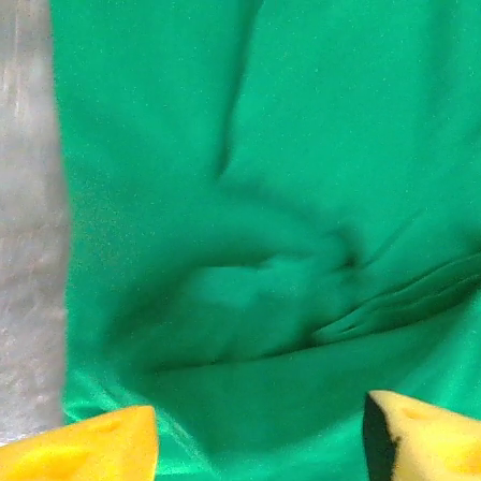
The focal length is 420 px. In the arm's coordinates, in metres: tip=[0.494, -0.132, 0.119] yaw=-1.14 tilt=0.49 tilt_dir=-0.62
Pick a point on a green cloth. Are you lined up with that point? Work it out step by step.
Green cloth: at (296, 172)
Spot straight below the gripper: (164, 298)
Offset right in the image ≈ 0.063 m
Offset up in the image ≈ 0.051 m
Image right, in the arm's axes = (cos(yaw), sin(yaw)) = (cos(-1.14), sin(-1.14)) = (0.418, -0.909)
Image up, in the arm's axes = (-sin(yaw), cos(yaw)) = (0.909, 0.418)
Move = offset right * image right + offset up * image up = 0.063 * (0.418, -0.909) + 0.051 * (0.909, 0.418) = (0.073, -0.036) m
Goal = tip + move = (0.494, -0.132) + (0.073, -0.036) = (0.567, -0.168) m
Length of the move = sqrt(0.073^2 + (-0.036)^2) = 0.081 m
Lined up (within 0.02 m)? 0.081 >= 0.02, so no
